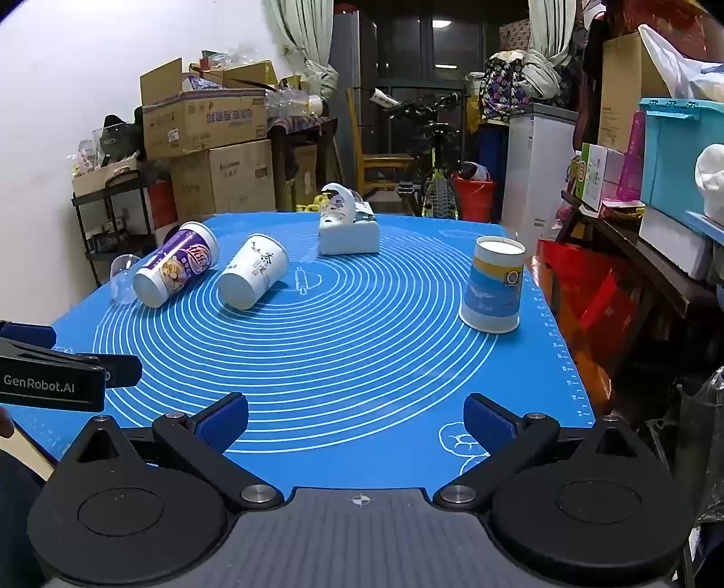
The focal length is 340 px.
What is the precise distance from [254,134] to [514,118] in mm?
1379

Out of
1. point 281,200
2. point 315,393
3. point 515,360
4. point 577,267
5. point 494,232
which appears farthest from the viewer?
point 281,200

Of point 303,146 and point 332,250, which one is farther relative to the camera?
point 303,146

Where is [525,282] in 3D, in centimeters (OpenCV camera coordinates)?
(22.3, -4.9, 42.6)

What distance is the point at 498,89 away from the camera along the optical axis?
1639 mm

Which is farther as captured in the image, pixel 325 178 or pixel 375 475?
pixel 325 178

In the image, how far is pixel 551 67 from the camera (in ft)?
4.288

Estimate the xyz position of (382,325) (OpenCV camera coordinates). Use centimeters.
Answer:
(1.9, 0.8, 34.2)

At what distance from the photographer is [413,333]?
0.331 m

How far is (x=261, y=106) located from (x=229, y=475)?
1.481 meters

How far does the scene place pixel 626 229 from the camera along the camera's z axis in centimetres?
68.1

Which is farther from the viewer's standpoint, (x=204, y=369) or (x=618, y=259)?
(x=618, y=259)

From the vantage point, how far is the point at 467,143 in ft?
7.642

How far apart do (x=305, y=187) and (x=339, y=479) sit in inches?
70.10

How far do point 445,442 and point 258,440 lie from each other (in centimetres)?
13.1

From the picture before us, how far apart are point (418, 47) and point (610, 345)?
3086 mm

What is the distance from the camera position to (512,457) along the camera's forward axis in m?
0.068

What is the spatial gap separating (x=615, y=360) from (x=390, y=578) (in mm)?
810

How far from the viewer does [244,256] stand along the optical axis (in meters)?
0.367

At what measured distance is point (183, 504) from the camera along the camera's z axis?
0.048 m

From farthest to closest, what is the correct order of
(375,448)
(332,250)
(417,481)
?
(332,250), (375,448), (417,481)

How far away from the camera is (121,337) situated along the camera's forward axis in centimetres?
32.5

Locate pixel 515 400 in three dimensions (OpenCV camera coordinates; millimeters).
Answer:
(122, 67, 246)
